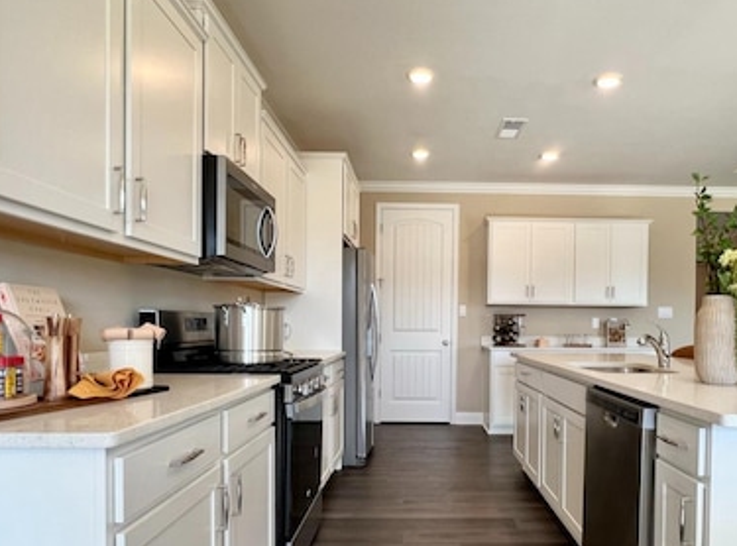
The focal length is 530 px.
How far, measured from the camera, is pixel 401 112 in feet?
12.8

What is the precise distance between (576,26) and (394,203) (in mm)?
3285

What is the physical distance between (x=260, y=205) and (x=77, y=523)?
192cm

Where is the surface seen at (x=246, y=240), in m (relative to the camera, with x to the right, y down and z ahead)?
(-0.53, -0.13, 2.53)

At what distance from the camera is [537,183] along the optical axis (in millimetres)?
5624

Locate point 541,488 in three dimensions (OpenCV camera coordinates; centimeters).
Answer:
(100, 123, 279)

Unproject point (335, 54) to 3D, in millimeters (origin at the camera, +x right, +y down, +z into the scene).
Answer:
(-152, -1170, 3115)

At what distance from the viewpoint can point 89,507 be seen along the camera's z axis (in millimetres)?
1006

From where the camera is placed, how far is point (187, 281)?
9.69ft

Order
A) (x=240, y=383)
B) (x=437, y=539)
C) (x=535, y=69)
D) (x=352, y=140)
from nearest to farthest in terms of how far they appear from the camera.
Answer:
(x=240, y=383) < (x=437, y=539) < (x=535, y=69) < (x=352, y=140)

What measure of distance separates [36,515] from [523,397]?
297 centimetres

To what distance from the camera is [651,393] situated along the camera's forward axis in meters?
1.51

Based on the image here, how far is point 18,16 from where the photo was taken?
4.32 feet

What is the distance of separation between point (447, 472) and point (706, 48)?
10.1ft

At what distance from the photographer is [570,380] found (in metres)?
2.39

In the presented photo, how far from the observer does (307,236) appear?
4.07 metres

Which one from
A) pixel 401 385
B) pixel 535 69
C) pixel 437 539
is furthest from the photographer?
pixel 401 385

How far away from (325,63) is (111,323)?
188cm

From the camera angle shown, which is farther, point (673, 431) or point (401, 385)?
point (401, 385)

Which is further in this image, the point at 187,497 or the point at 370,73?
the point at 370,73

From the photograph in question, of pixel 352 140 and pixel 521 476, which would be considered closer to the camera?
pixel 521 476

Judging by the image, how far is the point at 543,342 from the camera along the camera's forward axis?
5.38 meters

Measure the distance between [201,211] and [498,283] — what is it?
3.78m
